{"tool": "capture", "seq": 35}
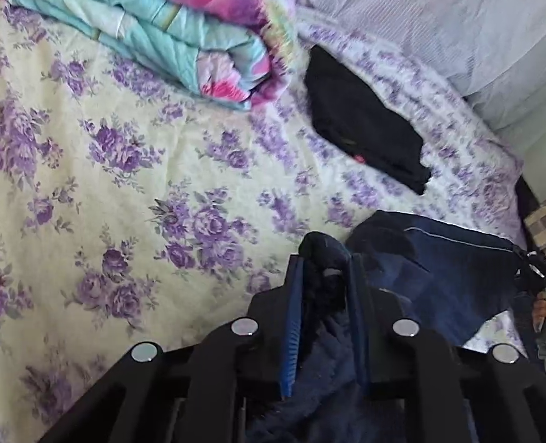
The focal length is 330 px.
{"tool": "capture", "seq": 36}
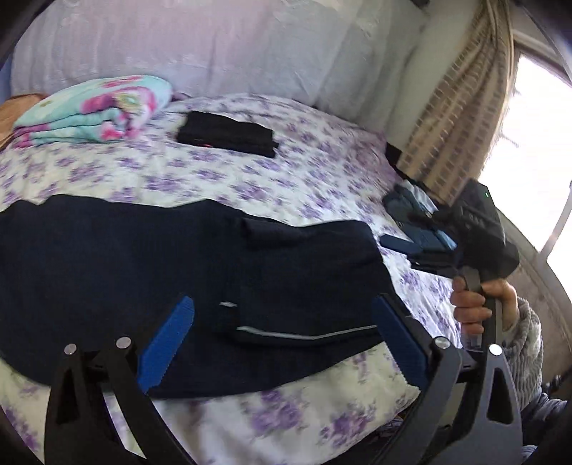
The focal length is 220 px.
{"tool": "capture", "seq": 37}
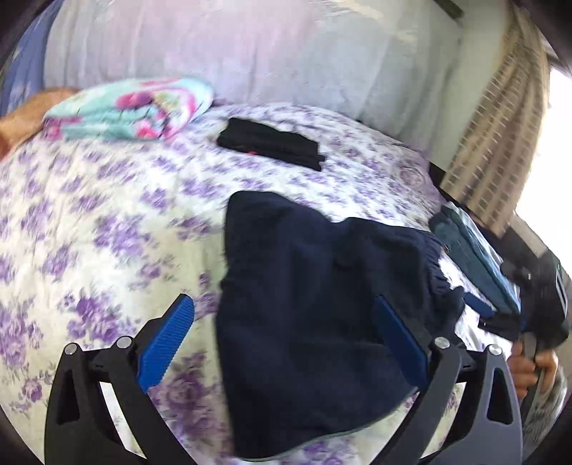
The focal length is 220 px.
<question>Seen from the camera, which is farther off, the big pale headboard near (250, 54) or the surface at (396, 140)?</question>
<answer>The surface at (396, 140).</answer>
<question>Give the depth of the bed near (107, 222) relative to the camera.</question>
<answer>17.9 centimeters.</answer>
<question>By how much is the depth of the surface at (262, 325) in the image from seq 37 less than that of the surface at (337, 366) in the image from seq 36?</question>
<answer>4.2 centimeters.</answer>
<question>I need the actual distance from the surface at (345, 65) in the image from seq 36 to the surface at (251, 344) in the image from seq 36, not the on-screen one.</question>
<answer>104.7 centimeters.</answer>
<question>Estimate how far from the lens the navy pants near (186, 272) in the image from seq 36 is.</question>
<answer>19.1 centimeters.</answer>
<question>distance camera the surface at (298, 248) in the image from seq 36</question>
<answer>27.0 centimeters.</answer>
